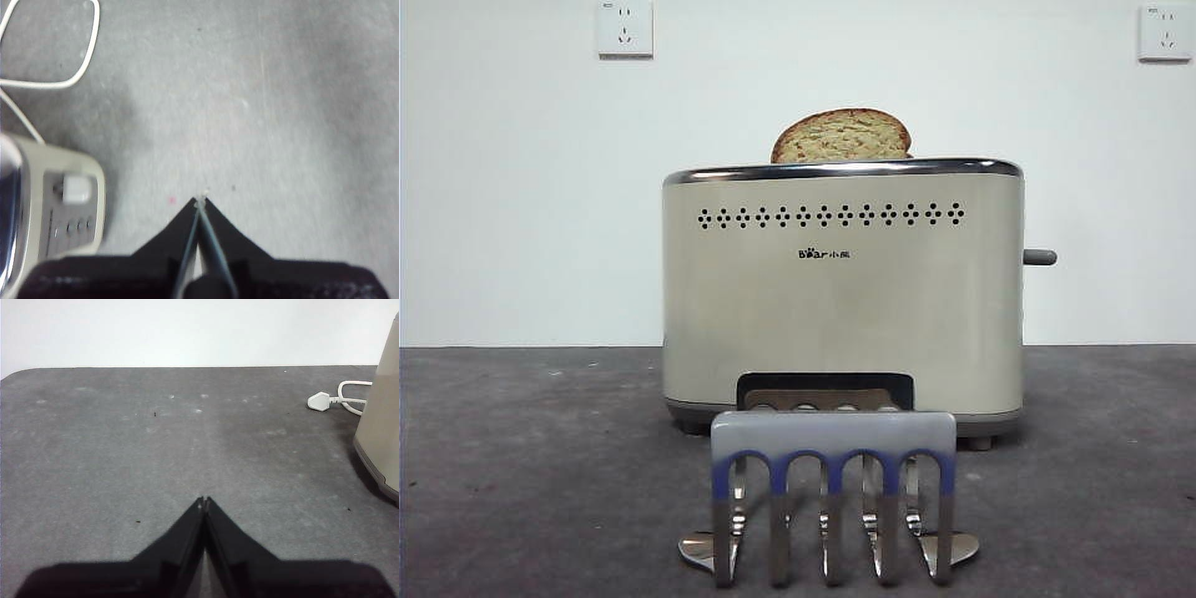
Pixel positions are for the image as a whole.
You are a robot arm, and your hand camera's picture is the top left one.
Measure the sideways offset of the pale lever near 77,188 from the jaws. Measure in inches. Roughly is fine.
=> 5 left
